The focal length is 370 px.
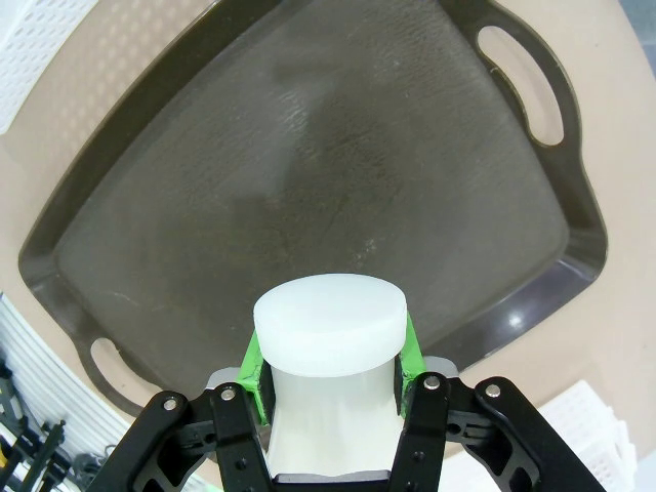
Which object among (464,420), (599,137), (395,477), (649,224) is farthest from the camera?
(649,224)

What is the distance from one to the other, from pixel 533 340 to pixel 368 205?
18.6 cm

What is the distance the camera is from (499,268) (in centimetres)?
24.5

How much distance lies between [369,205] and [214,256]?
11.1 cm

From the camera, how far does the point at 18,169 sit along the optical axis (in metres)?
0.231

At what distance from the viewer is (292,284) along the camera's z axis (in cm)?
13.6

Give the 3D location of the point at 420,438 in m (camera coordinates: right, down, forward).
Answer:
(0.022, 0.044, 0.081)

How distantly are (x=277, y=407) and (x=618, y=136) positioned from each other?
11.09 inches

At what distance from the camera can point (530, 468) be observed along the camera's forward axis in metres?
0.069

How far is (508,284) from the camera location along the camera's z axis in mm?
250

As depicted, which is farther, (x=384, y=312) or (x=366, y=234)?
(x=366, y=234)

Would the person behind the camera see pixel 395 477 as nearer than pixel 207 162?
Yes

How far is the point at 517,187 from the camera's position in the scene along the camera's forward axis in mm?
222

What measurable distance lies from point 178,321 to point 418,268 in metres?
0.187

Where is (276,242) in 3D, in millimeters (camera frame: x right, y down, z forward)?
(-35, -9, 245)

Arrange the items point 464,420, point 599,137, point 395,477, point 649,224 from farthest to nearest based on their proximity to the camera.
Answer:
point 649,224 → point 599,137 → point 464,420 → point 395,477

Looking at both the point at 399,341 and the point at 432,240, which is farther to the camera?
the point at 432,240

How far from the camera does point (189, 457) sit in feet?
0.311

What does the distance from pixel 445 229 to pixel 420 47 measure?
0.382 ft

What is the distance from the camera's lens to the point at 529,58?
18.4cm

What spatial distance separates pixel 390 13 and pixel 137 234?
22.5 cm

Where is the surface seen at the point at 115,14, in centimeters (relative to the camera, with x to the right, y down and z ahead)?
(-14.6, -16.5, 18.5)

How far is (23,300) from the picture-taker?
0.286 metres
